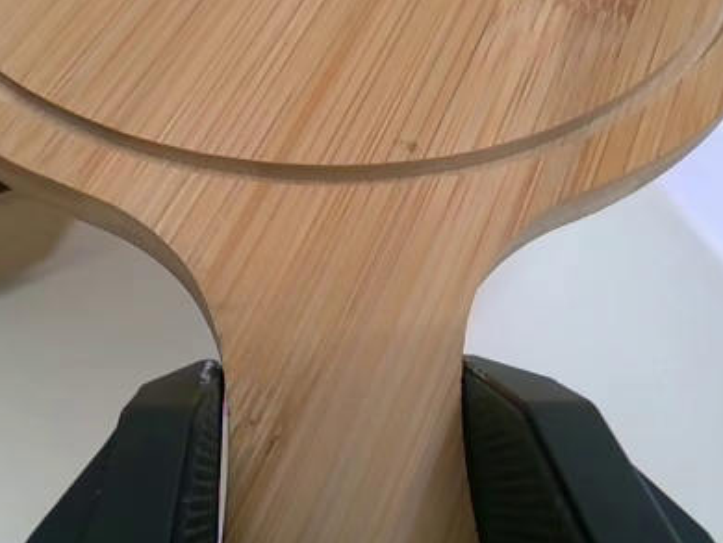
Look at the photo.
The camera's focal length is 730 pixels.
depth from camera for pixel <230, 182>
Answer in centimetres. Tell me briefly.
Roughly 10 cm.

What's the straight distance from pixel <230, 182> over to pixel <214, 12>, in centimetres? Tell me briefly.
Around 3 cm, point to point.

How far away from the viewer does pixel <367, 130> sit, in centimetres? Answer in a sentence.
The camera is 11 cm from pixel <367, 130>.

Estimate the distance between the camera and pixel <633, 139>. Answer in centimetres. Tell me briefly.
Maybe 12 cm.

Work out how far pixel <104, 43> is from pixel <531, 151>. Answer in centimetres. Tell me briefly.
Roughly 7 cm in a straight line.

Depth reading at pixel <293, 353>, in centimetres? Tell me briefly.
9 cm or so.

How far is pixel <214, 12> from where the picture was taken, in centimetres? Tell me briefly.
Approximately 12 cm.

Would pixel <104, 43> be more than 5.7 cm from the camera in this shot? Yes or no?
yes

